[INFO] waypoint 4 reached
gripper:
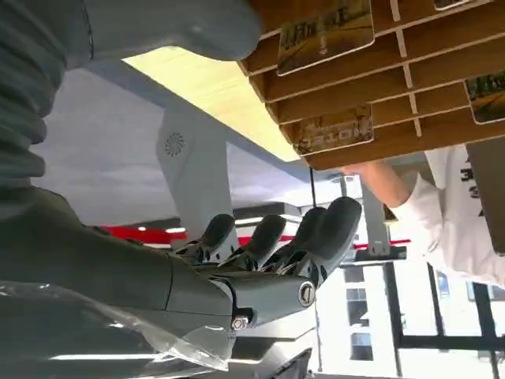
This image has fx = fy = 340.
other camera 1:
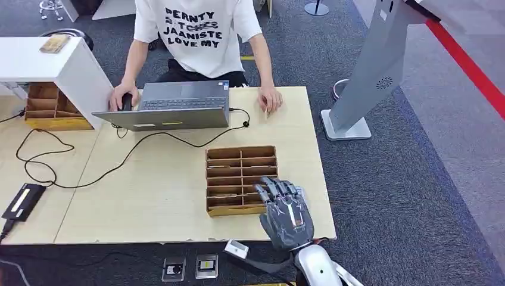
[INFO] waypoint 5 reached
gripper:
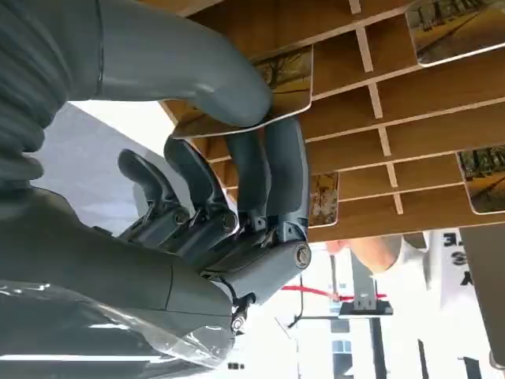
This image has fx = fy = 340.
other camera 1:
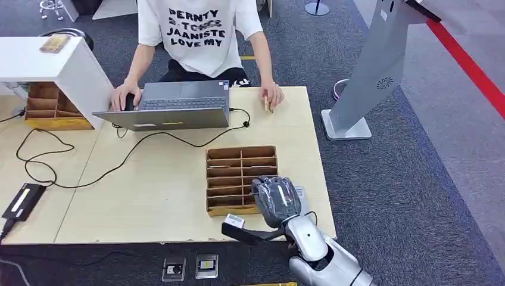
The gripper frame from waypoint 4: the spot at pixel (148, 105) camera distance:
2.04 m
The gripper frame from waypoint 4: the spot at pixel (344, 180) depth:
4.01 m
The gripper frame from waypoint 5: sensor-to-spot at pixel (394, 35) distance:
0.15 m
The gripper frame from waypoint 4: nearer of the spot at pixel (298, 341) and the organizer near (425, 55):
the organizer near (425, 55)
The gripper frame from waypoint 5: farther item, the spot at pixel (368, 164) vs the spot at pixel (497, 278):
the spot at pixel (497, 278)
